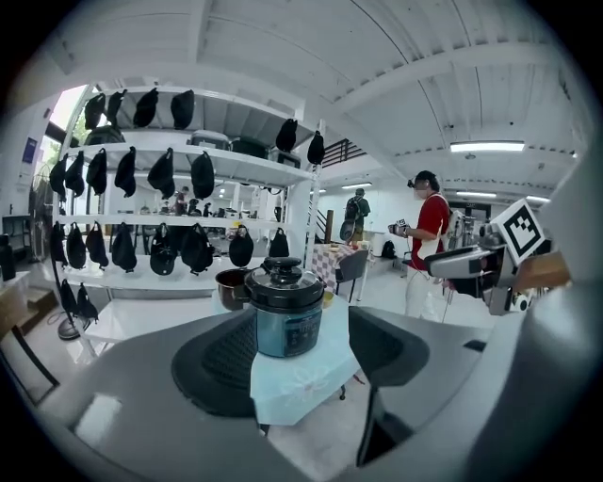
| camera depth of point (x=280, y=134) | 2.8 ft. |
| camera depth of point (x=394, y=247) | 12.3 ft. |
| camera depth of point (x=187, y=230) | 2.3 ft. |
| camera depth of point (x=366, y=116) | 5.7 ft. |
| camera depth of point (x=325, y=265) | 4.9 ft. |
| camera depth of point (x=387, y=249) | 12.6 ft. |
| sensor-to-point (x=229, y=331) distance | 0.2 ft. |
